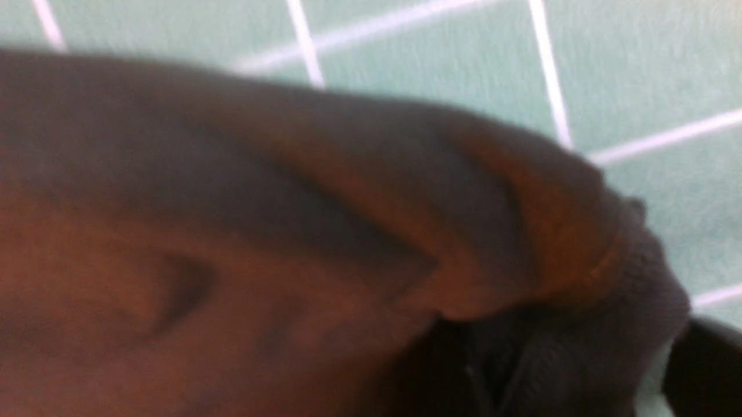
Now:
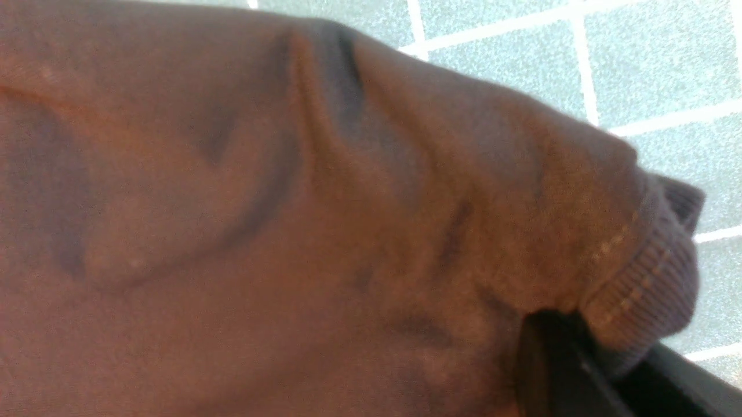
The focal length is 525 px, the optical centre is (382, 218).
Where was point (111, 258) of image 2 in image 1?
out of view
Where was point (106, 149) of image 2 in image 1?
out of view
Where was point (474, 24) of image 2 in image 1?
[382, 7]
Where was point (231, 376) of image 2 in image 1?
out of view
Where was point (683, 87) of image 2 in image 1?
[688, 84]
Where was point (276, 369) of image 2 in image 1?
out of view
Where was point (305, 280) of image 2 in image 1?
out of view
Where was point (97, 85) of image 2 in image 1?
out of view
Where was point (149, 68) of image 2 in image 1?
out of view
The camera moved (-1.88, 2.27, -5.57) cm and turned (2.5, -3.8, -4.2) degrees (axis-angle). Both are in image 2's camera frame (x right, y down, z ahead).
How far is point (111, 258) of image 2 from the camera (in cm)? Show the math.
In image 1: out of view, so can't triangulate
Depth ≈ 15.3 cm
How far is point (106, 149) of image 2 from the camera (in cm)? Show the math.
In image 1: out of view, so can't triangulate
Depth ≈ 15.2 cm
